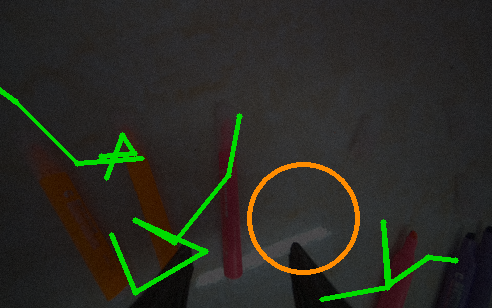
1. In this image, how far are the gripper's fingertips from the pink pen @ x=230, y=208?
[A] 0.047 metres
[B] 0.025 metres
[A] 0.047 metres
